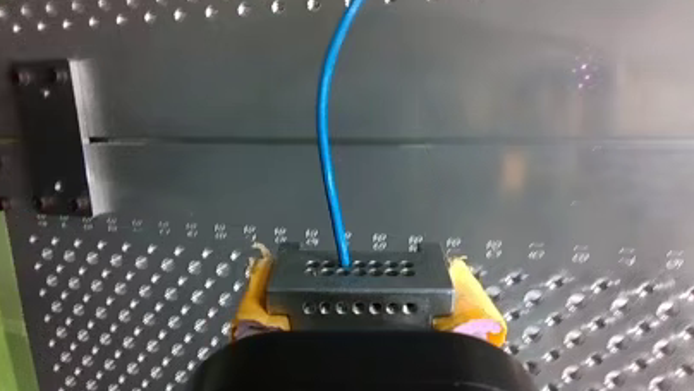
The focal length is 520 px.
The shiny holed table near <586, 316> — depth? 0.253 m.
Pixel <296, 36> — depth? 0.270 m.
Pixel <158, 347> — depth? 0.347 m.
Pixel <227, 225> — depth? 0.309 m.
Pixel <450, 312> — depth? 0.117 m.
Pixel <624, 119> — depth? 0.230 m.
